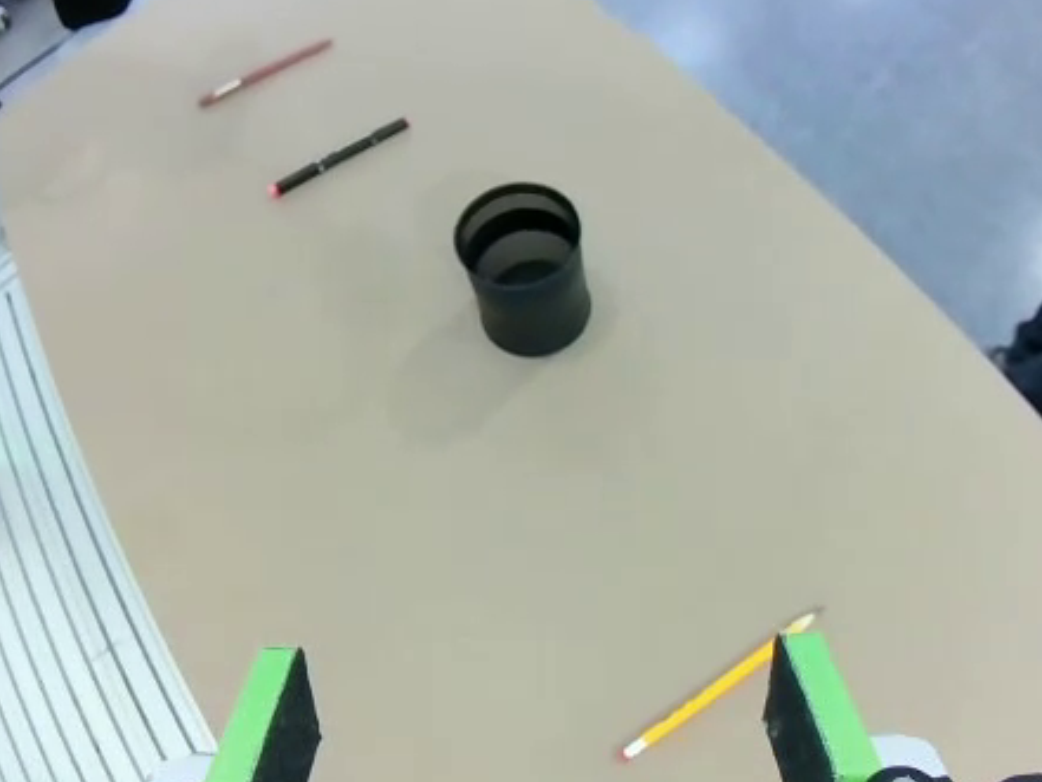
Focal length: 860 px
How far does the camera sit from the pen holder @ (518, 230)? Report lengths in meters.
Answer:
0.578 m
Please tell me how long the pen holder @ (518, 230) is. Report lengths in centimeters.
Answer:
12.0 cm
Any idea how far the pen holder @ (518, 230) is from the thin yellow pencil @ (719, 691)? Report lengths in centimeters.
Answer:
33.2 cm
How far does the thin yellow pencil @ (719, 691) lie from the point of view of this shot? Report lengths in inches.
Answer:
20.0 in
